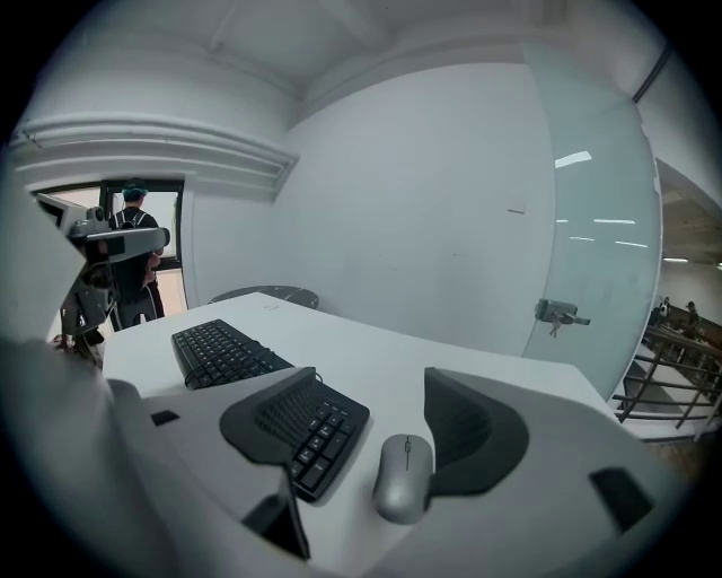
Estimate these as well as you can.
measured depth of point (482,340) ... 0.852 m
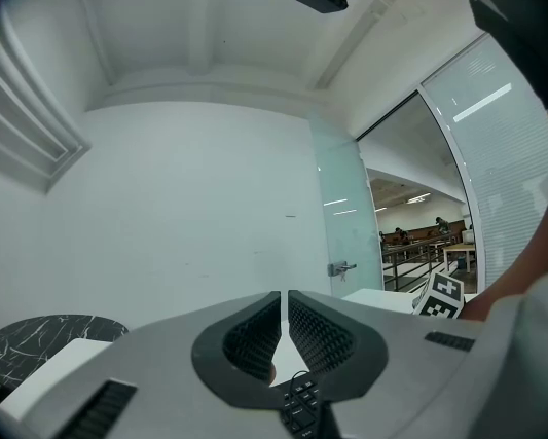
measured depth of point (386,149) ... 2.021 m
